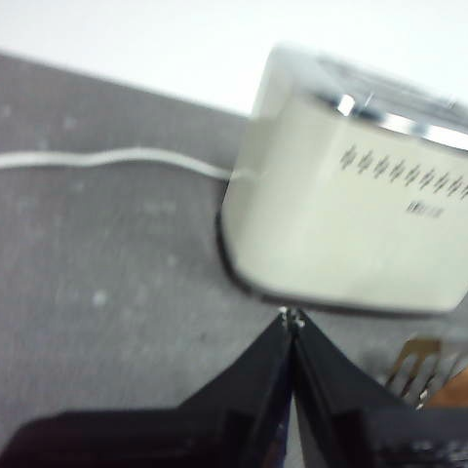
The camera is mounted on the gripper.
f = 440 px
> Is the toaster to your left, gripper-wise? Yes or no?
No.
> Is the gripper going to be short of the toaster even after moving 6 inches in the direction it points? Yes or no?
Yes.
